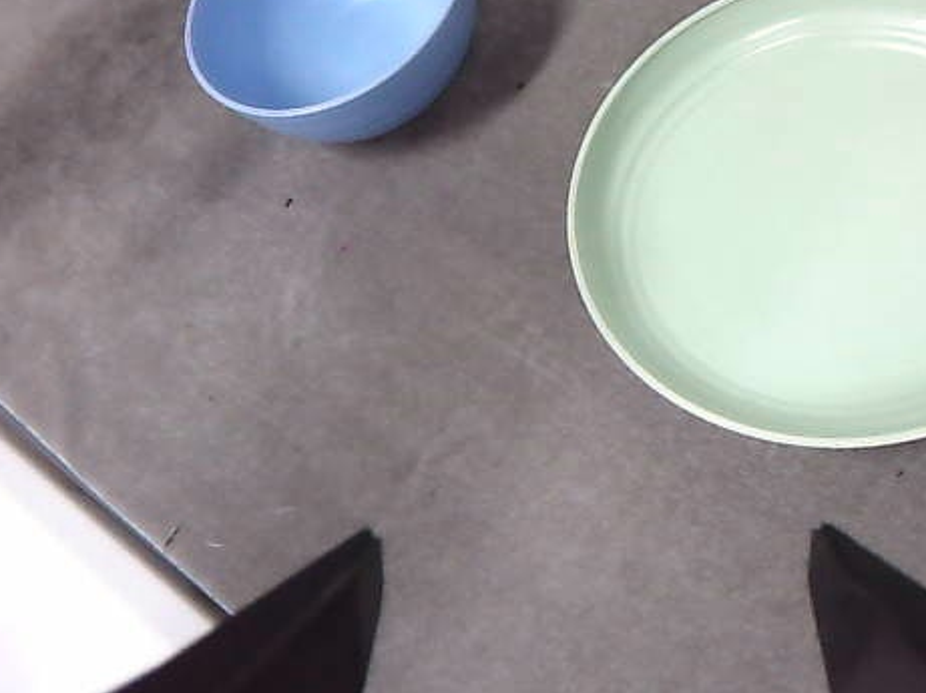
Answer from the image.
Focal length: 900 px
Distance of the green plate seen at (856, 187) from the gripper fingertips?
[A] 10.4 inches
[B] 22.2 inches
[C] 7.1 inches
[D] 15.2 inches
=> A
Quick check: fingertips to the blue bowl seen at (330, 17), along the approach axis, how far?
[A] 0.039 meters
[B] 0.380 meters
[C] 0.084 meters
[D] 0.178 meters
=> B
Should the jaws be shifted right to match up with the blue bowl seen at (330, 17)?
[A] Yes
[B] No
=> B
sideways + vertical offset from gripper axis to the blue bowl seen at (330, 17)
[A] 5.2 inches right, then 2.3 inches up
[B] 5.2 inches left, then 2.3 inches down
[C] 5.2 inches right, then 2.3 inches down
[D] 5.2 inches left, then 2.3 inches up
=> D
